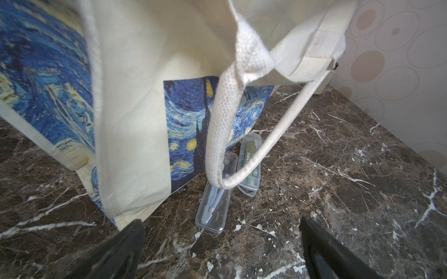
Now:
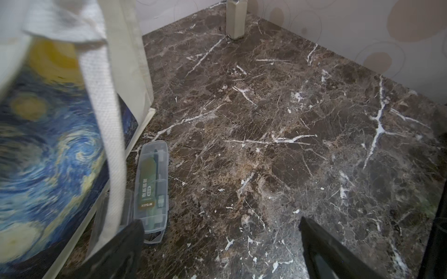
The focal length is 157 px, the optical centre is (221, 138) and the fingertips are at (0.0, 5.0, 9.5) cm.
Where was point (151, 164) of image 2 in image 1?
[252, 146]
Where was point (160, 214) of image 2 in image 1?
[254, 180]
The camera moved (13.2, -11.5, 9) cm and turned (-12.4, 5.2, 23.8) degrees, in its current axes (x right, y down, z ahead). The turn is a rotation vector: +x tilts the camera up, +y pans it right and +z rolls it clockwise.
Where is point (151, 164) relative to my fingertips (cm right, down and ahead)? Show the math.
In image 1: (252, 146)
Lens distortion: small
Corrected for the turn = (252, 146) rotated by (12.4, -5.2, -23.8) degrees = (232, 102)
Parallax in x = 232 - 151 = 81 px
Pixels from centre = 232 - 221 = 11 px
Depth = (focal length * move right - pixels from centre * move ahead) / parallax = (157 * 13.2 - 11 * 9) / 81 = (2072.4 - 99) / 81 = 1973.4 / 81 = 24.4 cm
Right of the camera: about -10.9 cm
Down from the camera: about 3.6 cm
From the fingertips = (right, down, depth) - fingertips = (-10.9, 3.6, 24.4) - (0.0, 5.0, 9.5) = (-10.9, -1.4, 14.9) cm
Between the fingers? no
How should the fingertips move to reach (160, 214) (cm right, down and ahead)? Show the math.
In image 1: (254, 180)
Lens distortion: small
Corrected for the turn = (254, 180) rotated by (12.4, -5.2, -23.8) degrees = (246, 132)
Parallax in x = 246 - 160 = 86 px
Pixels from centre = 246 - 221 = 25 px
Depth = (focal length * move right - pixels from centre * move ahead) / parallax = (157 * 13.2 - 25 * 9) / 86 = (2072.4 - 225) / 86 = 1847.4 / 86 = 21.5 cm
Right of the camera: about -8.3 cm
Down from the camera: about 9.7 cm
From the fingertips = (right, down, depth) - fingertips = (-8.3, 9.7, 21.5) - (0.0, 5.0, 9.5) = (-8.3, 4.7, 12.0) cm
Between the fingers? no
